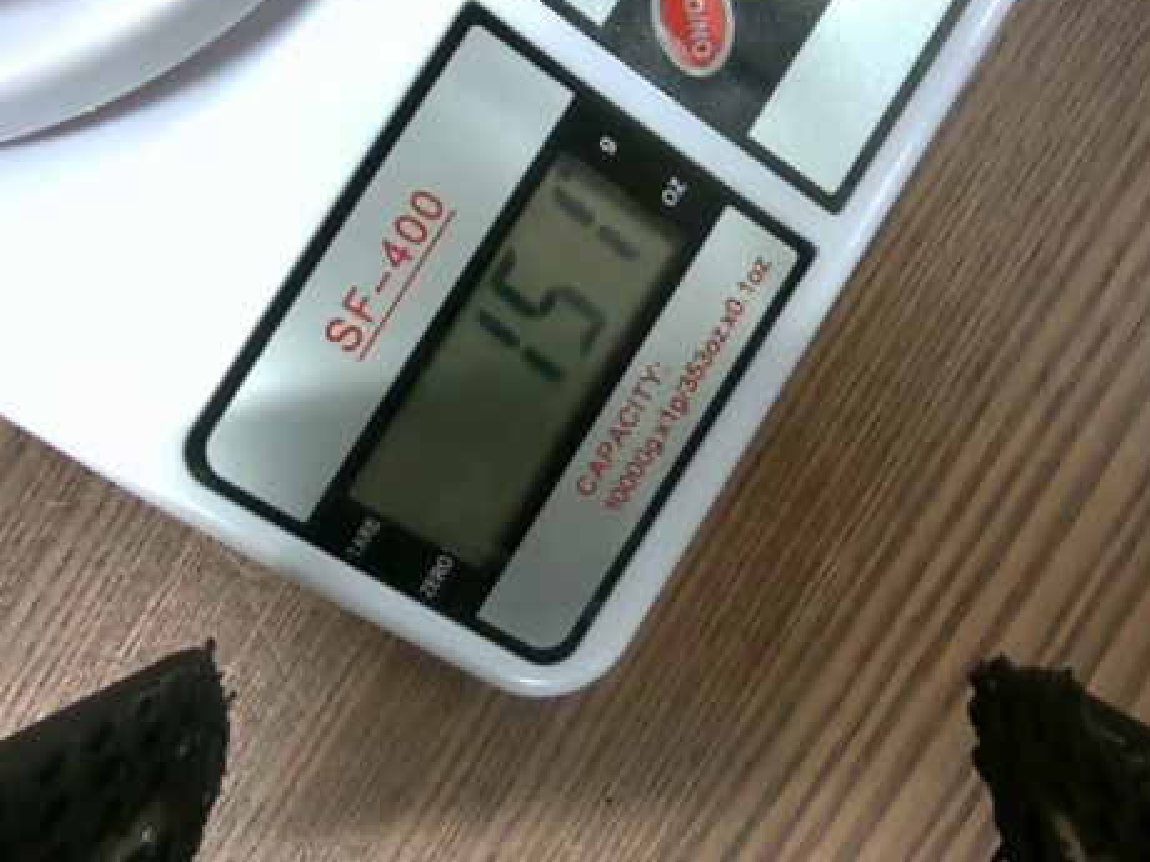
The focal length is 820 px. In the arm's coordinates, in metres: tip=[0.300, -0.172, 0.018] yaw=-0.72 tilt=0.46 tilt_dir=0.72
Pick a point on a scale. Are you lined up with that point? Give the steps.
Scale: pixel (401, 288)
Going straight down, the gripper lands at: (609, 664)
Offset right in the image ≈ -0.027 m
Offset up in the image ≈ 0.049 m
Image right, in the arm's axes = (cos(yaw), sin(yaw)) = (cos(-0.72), sin(-0.72)) = (0.752, -0.659)
Image up, in the arm's axes = (-sin(yaw), cos(yaw)) = (0.659, 0.752)
Move = offset right × image right + offset up × image up = -0.027 × (0.752, -0.659) + 0.049 × (0.659, 0.752) = (0.012, 0.055) m
Goal = tip + move = (0.300, -0.172) + (0.012, 0.055) = (0.312, -0.117) m
Distance to move = √(0.012² + 0.055²) = 0.056 m
Lined up (within 0.02 m)? 0.056 ≥ 0.02, so no
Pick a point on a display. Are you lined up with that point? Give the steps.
Display: pixel (461, 463)
Going straight down, the gripper lands at: (609, 664)
Offset right in the image ≈ -0.020 m
Offset up in the image ≈ 0.027 m
Image right, in the arm's axes = (cos(yaw), sin(yaw)) = (cos(-0.72), sin(-0.72)) = (0.752, -0.659)
Image up, in the arm's axes = (-sin(yaw), cos(yaw)) = (0.659, 0.752)
Move = offset right × image right + offset up × image up = -0.020 × (0.752, -0.659) + 0.027 × (0.659, 0.752) = (0.003, 0.033) m
Goal = tip + move = (0.300, -0.172) + (0.003, 0.033) = (0.303, -0.139) m
Distance to move = √(0.003² + 0.033²) = 0.033 m
Lined up (within 0.02 m)? 0.033 ≥ 0.02, so no
